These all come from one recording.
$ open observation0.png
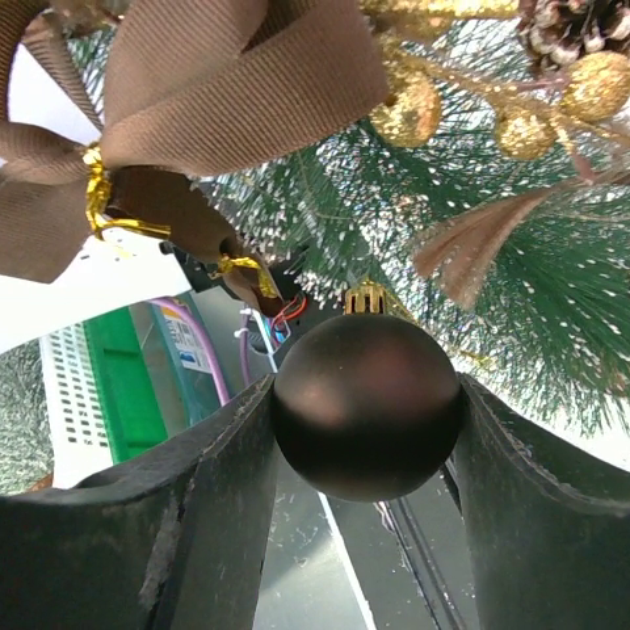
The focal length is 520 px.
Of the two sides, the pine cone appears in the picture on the right.
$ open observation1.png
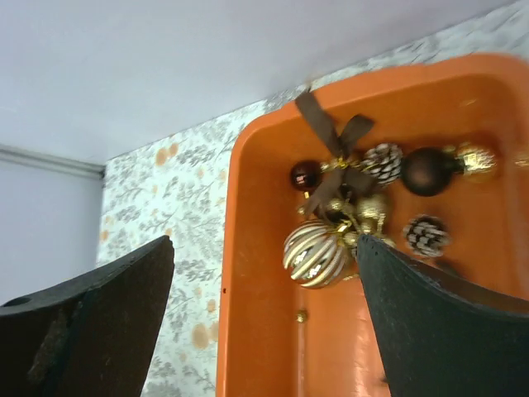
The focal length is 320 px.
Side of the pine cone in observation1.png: right.
